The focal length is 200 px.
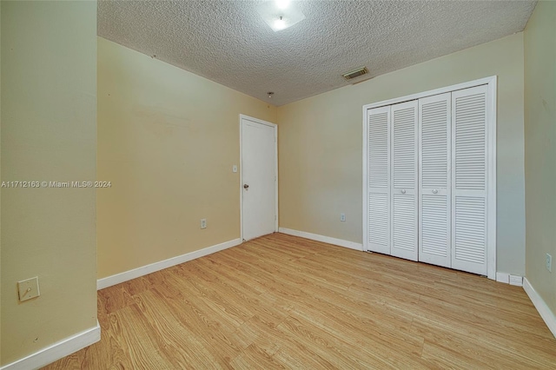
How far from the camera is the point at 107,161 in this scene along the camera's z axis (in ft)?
6.55

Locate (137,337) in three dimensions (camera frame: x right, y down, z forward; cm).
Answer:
(-94, 102, 136)

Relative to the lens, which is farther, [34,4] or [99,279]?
[99,279]

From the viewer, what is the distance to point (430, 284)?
6.53 feet

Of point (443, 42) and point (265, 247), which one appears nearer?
point (443, 42)

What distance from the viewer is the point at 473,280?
2.05m

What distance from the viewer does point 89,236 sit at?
4.30 feet

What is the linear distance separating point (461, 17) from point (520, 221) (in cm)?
195

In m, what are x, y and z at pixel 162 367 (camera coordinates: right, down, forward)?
(-0.65, 1.03, 1.14)

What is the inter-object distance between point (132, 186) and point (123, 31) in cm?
148

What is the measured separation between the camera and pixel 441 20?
1.76m

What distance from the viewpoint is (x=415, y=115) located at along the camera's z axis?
2.49m

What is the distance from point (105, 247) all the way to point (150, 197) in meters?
0.61

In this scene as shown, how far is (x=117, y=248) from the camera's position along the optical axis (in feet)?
6.74

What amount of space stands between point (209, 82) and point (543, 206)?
3.63 meters

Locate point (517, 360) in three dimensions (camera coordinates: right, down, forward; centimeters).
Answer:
(136, 100, 115)

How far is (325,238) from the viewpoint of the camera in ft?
10.9

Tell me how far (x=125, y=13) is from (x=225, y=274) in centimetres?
257

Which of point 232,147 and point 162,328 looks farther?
point 232,147

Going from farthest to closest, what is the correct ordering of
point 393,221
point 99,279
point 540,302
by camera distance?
1. point 393,221
2. point 99,279
3. point 540,302

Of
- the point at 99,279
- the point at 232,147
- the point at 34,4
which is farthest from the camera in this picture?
the point at 232,147

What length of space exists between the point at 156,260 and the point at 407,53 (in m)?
3.68

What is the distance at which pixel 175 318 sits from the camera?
60.5 inches
